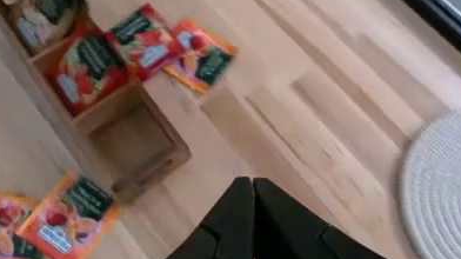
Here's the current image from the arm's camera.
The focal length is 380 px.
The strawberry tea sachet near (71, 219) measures 6.6 centimetres across.
